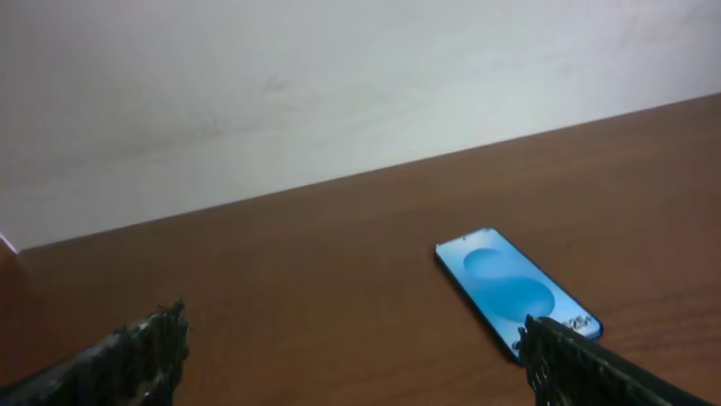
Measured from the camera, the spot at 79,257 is 0.58 metres away.
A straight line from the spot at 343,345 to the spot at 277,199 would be 0.34 metres long.
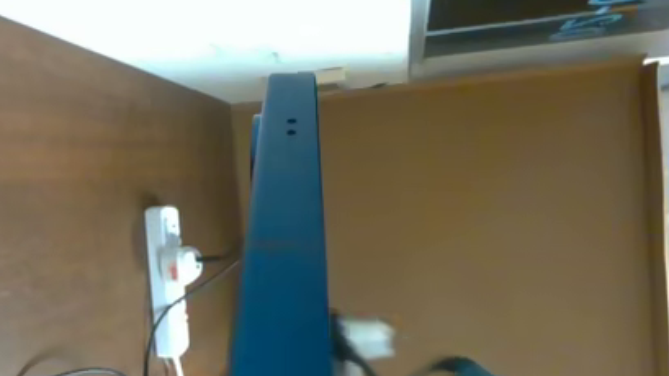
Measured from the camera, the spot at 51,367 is 0.49 metres away.
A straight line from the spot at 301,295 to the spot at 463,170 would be 0.98 metres long.
